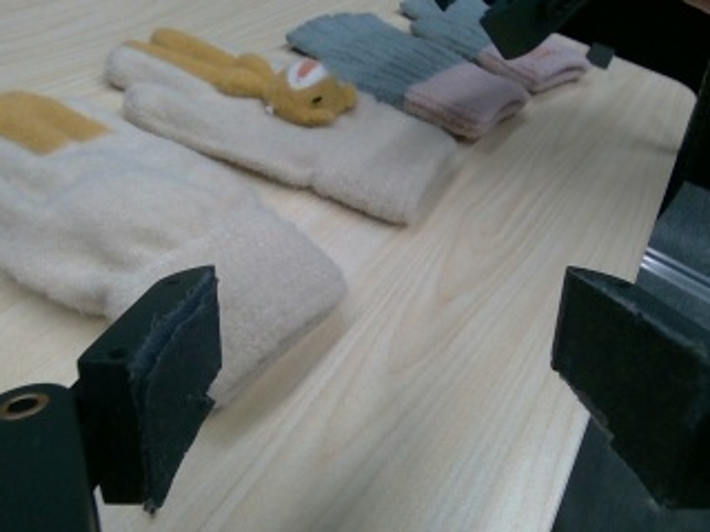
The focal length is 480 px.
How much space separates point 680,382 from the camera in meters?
0.070

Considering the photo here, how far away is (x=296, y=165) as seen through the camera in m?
0.232

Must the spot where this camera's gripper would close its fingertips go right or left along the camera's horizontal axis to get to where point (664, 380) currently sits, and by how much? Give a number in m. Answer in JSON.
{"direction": "right", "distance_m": 0.039}

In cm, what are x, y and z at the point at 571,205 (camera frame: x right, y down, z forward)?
(11.8, -3.3, 26.4)

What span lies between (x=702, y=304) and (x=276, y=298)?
1.314 metres

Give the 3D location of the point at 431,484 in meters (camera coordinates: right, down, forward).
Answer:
(0.024, 0.069, 0.152)

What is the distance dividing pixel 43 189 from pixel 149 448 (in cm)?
15.5

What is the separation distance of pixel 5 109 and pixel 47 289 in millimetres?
109

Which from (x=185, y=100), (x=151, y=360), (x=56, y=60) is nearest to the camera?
(x=151, y=360)

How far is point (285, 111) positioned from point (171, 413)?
0.675 feet

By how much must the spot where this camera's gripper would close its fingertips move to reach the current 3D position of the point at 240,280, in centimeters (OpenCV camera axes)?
(-4.7, -0.3, 5.0)

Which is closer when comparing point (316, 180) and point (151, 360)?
point (151, 360)

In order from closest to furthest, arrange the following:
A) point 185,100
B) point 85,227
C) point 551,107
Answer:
point 85,227 → point 185,100 → point 551,107

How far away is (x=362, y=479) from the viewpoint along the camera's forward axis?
0.490 ft

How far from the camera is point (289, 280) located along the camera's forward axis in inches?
6.63

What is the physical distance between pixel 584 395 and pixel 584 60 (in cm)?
35.8

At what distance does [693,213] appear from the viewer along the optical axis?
1.385 metres

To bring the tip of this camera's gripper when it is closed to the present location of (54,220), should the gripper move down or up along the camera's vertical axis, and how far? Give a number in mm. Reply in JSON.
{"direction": "up", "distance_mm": 23}

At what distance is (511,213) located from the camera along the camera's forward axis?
0.250 metres

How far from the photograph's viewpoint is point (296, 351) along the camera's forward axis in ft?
0.576

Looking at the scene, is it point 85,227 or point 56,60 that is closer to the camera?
point 85,227

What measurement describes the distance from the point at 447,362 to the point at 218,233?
9.9 centimetres

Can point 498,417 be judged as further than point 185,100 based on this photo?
No

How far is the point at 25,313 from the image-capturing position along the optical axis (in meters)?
0.167

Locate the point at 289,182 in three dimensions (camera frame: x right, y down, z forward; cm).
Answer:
(-3.2, -4.0, 23.3)

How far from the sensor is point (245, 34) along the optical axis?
1.105 feet

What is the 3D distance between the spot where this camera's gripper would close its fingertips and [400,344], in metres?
0.075
